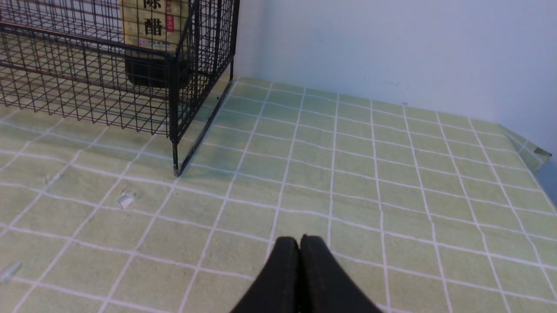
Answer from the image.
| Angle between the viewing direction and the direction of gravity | 55 deg |
